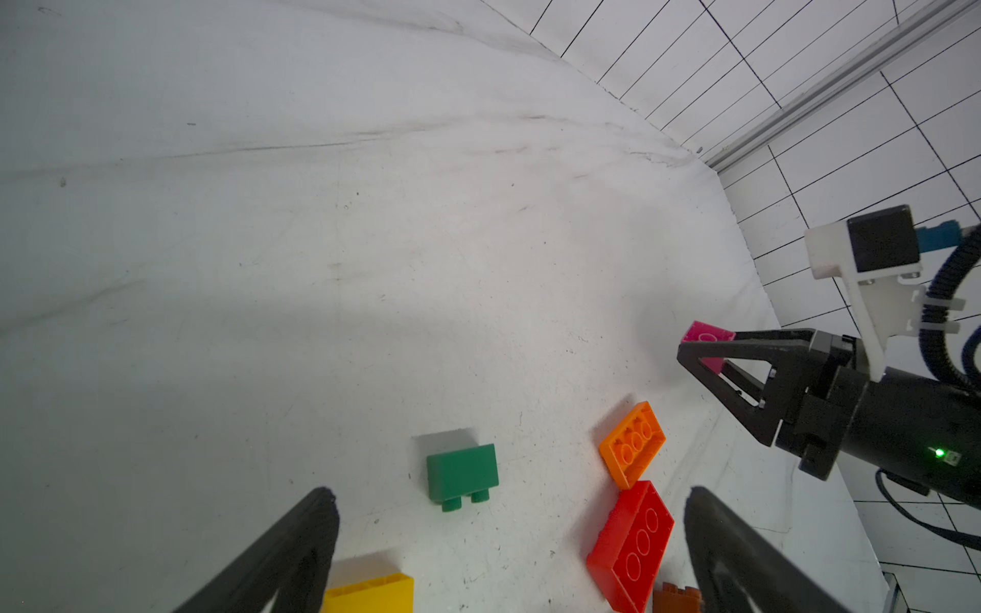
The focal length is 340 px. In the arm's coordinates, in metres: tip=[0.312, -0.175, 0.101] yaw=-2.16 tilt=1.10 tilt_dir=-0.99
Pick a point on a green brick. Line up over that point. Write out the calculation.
Green brick: pixel (461, 471)
Going straight down, the gripper lands at: (393, 504)
Offset right in the picture ≈ 0.026 m
Offset up in the picture ≈ 0.013 m
Picture right, in the arm's axes = (cos(yaw), sin(yaw)) = (cos(-2.16), sin(-2.16)) = (-0.556, -0.831)
Picture up, in the arm's axes = (-sin(yaw), cos(yaw)) = (0.831, -0.556)
Move = offset right × picture right + offset up × picture up = 0.026 × (-0.556, -0.831) + 0.013 × (0.831, -0.556) = (-0.004, -0.029) m
Target = tip + move = (0.312, -0.175) + (-0.004, -0.029) = (0.308, -0.204) m
Distance to move = √((-0.004)² + (-0.029)²) = 0.029 m
Lined up before moving (within 0.02 m)? 0.029 ≥ 0.02, so no
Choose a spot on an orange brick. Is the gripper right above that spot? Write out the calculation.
Orange brick: pixel (631, 445)
Going straight down, the gripper lands at: (393, 504)
Offset right in the picture ≈ 0.166 m
Offset up in the picture ≈ 0.035 m
Picture right, in the arm's axes = (cos(yaw), sin(yaw)) = (cos(-2.16), sin(-2.16)) = (-0.556, -0.831)
Picture up, in the arm's axes = (-sin(yaw), cos(yaw)) = (0.831, -0.556)
Move = offset right × picture right + offset up × picture up = 0.166 × (-0.556, -0.831) + 0.035 × (0.831, -0.556) = (-0.063, -0.157) m
Target = tip + move = (0.312, -0.175) + (-0.063, -0.157) = (0.249, -0.332) m
Distance to move = √((-0.063)² + (-0.157)²) = 0.169 m
Lined up (within 0.02 m)? 0.169 ≥ 0.02, so no
